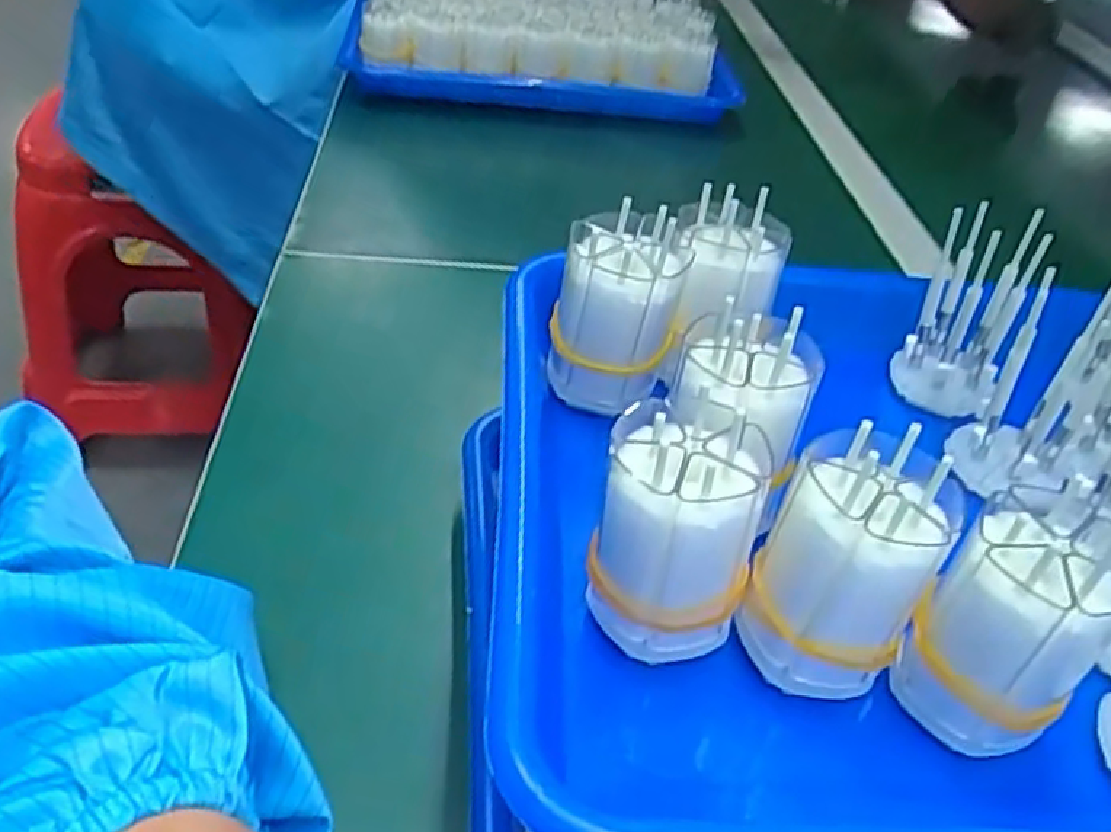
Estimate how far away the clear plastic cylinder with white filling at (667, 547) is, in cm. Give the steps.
Edges: (698, 422), (648, 664)
Actual size ≈ 6.4 cm
Apparent size = √((698 − 648)² + (664 − 422)²) = 247 px
Focal length ≈ 950 px
Distance from the camera = focal length × actual size ÷ apparent size = 950 × 6.4 ÷ 247 = 24.6 cm
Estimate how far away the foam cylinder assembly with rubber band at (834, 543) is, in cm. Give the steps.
Edges: (913, 422), (788, 695)
Actual size ≈ 7.5 cm
Apparent size = √((913 − 788)² + (695 − 422)²) = 300 px
Distance from the camera = focal length × actual size ÷ apparent size = 950 × 7.5 ÷ 300 = 23.8 cm
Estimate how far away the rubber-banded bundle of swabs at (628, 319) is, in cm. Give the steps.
Edges: (629, 196), (580, 409)
Actual size ≈ 7.5 cm
Apparent size = √((629 − 580)² + (409 − 196)²) = 219 px
Distance from the camera = focal length × actual size ÷ apparent size = 950 × 7.5 ÷ 219 = 32.5 cm
